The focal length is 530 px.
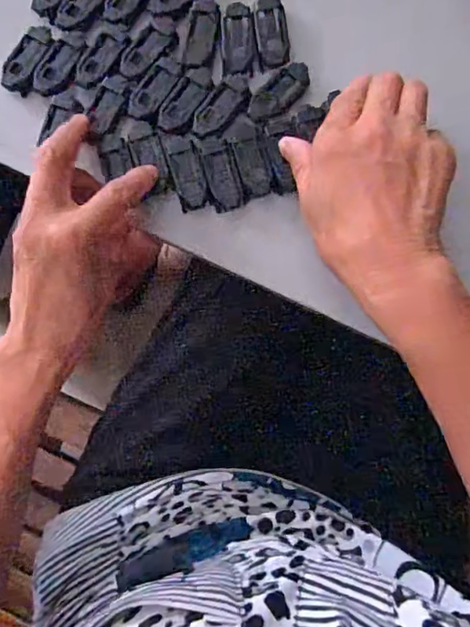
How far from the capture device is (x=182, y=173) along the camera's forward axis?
35.0 cm

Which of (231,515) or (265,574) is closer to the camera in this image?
(265,574)

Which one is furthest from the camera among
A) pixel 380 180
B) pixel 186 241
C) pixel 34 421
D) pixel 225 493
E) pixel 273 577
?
pixel 225 493

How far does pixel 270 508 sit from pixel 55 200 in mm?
256

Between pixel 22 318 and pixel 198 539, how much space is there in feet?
0.611

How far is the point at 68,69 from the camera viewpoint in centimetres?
35.7

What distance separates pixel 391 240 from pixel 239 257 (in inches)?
4.33

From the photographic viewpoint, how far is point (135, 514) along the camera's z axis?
402 millimetres

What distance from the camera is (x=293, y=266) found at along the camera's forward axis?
364 millimetres

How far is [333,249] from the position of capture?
30.4 cm

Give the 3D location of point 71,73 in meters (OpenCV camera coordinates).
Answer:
(-0.114, -0.167, 0.357)

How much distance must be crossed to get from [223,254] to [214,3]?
0.175 metres

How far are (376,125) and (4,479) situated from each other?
0.971 feet

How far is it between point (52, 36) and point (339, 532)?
392 mm

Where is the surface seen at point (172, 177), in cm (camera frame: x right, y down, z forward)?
(-4.2, -9.1, 35.1)

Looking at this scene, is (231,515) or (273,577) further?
(231,515)

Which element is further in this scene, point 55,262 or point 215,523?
point 215,523

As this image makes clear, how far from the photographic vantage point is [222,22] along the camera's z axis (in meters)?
0.360

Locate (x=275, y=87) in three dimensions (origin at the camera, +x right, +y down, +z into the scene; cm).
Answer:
(2.7, -15.3, 35.4)

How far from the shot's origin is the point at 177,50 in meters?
0.358

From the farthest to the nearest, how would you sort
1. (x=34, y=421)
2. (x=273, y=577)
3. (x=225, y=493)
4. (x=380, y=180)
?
(x=225, y=493) → (x=34, y=421) → (x=380, y=180) → (x=273, y=577)

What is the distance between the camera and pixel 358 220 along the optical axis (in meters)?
0.291

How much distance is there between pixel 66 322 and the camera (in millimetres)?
313
